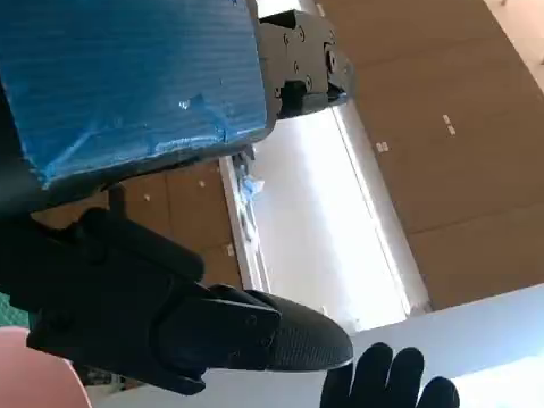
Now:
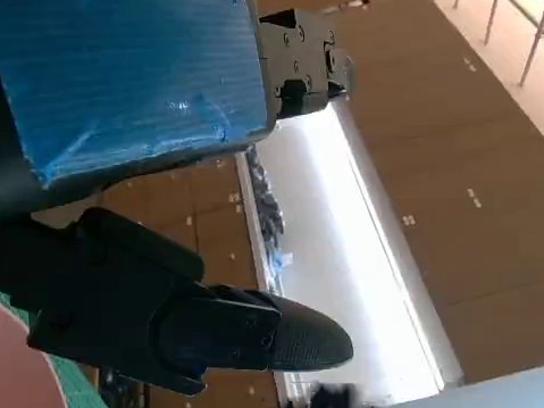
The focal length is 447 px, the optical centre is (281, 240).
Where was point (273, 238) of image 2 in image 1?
[243, 164]
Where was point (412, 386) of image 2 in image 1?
[381, 312]
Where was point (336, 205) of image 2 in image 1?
[309, 131]
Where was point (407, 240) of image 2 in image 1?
[379, 167]
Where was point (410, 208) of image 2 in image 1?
[384, 135]
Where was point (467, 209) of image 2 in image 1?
[441, 137]
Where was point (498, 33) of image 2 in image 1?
out of view
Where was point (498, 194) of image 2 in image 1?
[472, 121]
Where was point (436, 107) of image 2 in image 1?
[415, 26]
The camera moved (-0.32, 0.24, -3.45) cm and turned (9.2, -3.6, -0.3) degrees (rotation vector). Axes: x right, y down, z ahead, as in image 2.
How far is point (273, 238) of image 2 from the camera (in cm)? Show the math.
Same point in image 1: (243, 164)
Lens distortion: small
With the camera's turn undone = (243, 164) rotated by (-9.2, 3.6, 0.3) degrees = (272, 237)
Parallax in x = 272 - 273 = -1 px, too small to triangulate
Estimated depth: about 242.4 cm
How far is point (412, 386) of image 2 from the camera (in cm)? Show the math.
Same point in image 1: (381, 312)
Lens distortion: small
With the camera's turn undone = (381, 312) rotated by (-9.2, 3.6, 0.3) degrees = (415, 391)
Parallax in y = 391 - 386 = 5 px, too small to triangulate
Estimated depth: about 182.3 cm
